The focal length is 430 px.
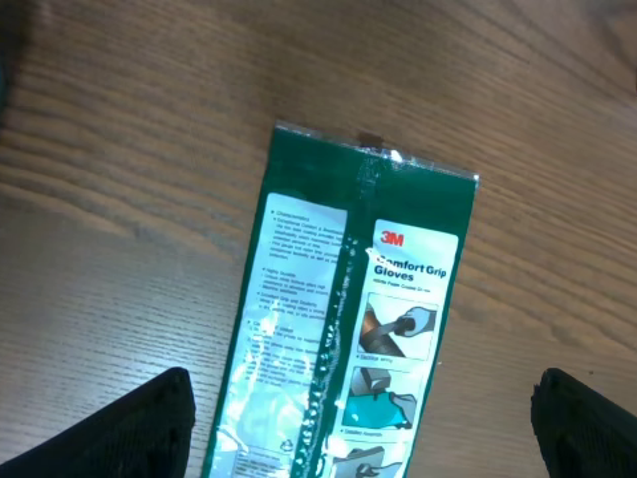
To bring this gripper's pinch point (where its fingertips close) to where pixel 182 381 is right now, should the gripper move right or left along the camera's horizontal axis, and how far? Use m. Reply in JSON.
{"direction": "left", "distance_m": 0.038}

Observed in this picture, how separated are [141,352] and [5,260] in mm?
90

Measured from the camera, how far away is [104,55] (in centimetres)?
26.0

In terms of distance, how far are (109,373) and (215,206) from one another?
119mm

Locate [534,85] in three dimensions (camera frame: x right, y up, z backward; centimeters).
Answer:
(15.7, 11.2, -29.8)

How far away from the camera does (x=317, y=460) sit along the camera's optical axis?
0.902ft

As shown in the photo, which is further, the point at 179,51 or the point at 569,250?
the point at 569,250

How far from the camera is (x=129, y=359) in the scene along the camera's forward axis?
27.4 cm

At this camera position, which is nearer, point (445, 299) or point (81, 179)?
point (81, 179)

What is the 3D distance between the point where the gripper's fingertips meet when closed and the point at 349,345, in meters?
0.183

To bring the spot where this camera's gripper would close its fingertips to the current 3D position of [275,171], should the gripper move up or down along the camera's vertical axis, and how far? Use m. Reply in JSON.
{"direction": "up", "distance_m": 0.075}

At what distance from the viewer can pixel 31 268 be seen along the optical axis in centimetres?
26.3

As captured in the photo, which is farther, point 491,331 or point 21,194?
point 491,331

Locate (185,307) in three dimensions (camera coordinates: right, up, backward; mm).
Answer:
(-82, -42, -276)

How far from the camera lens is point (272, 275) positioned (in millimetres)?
270

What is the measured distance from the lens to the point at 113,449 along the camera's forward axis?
0.229 ft

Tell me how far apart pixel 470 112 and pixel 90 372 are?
0.971 feet

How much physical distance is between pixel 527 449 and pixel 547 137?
0.240 meters

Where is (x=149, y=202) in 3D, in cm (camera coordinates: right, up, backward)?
(-10.0, 2.2, -26.9)

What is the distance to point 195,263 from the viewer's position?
275 millimetres

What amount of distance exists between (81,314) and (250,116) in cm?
15.5

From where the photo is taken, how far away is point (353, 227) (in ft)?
0.899

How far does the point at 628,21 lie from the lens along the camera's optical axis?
0.305m

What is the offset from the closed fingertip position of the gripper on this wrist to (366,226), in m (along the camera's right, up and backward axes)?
(0.023, 0.042, -0.180)

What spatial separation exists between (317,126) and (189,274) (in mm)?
123
